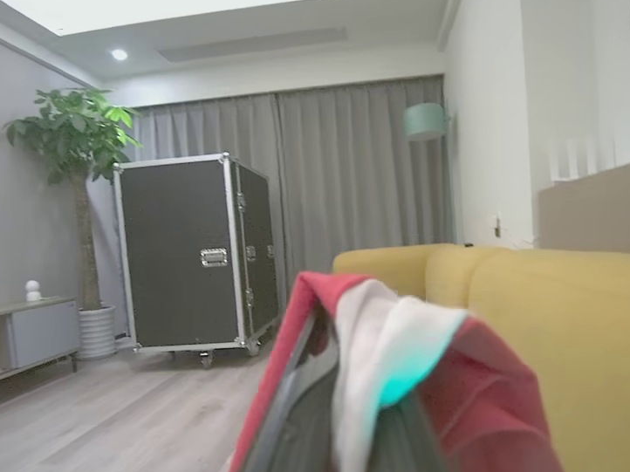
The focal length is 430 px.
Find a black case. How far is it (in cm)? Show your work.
Location: (192, 200)
Edges: (188, 158), (207, 353)
Span in pixels = √((207 - 188)² + (353 - 158)²) = 196 px
Physical span ≈ 116.3 cm
Distance = focal length · physical span / span in pixels = 430 · 116.3 / 196 = 255.1 cm
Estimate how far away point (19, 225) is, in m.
2.763
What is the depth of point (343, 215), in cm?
357.2
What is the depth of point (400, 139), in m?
3.521
